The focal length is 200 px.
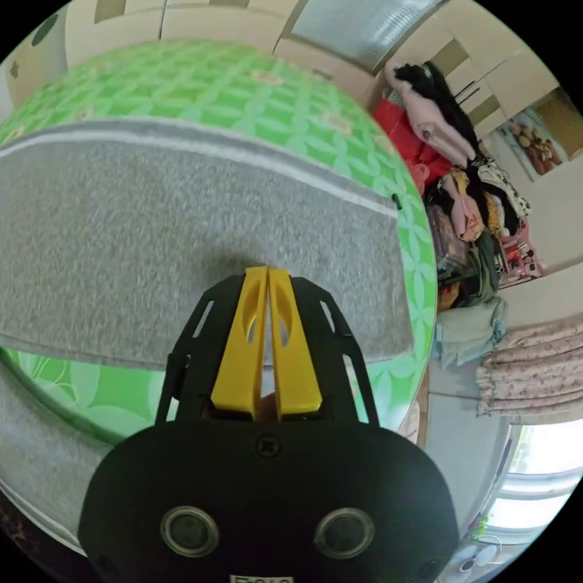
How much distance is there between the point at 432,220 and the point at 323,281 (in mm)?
1099

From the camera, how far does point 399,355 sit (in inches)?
10.77

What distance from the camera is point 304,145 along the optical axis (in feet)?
0.953

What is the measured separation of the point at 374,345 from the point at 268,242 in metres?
0.189

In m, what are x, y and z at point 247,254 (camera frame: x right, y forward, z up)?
(-0.044, 0.196, 0.037)

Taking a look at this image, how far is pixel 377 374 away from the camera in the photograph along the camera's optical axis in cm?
25.0

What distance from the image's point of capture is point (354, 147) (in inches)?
13.92

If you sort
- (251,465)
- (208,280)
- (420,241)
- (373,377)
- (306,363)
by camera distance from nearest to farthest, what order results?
(251,465) → (306,363) → (208,280) → (373,377) → (420,241)

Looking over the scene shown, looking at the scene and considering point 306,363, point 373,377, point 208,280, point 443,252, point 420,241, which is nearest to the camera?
point 306,363

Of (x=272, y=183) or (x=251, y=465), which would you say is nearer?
(x=251, y=465)

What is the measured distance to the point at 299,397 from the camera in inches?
2.44

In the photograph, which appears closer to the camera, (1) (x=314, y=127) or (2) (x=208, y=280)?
(2) (x=208, y=280)

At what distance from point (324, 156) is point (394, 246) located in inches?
7.63

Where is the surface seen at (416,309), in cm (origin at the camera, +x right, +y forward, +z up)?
(21.7, 31.2, -3.0)

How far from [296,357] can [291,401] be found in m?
0.018

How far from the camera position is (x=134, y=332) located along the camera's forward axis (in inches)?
5.31

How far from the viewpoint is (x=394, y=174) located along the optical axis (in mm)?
390

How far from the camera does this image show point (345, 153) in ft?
1.087

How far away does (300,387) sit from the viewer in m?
0.065

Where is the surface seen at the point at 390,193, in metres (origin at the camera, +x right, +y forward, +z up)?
(0.205, 0.357, 0.197)

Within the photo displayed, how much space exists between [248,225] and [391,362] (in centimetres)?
26.7

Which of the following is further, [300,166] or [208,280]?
[300,166]
